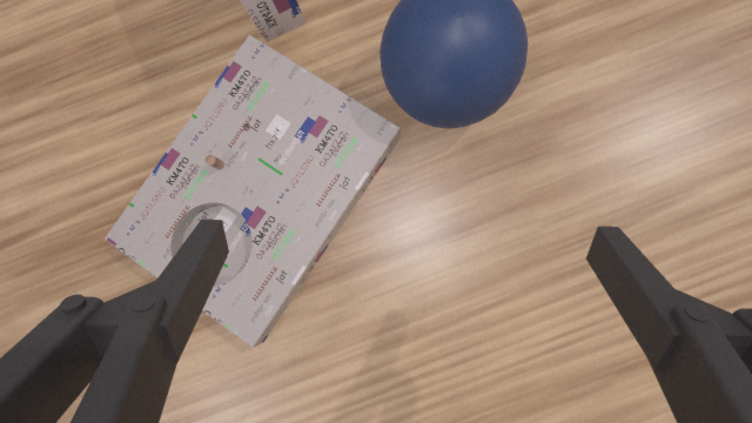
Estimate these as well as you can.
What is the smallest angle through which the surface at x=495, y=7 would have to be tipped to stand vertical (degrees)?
64°

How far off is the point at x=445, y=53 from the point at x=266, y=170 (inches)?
4 in

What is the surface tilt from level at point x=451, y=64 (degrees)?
35°

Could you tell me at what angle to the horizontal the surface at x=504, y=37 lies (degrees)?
36°

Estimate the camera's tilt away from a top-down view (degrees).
8°

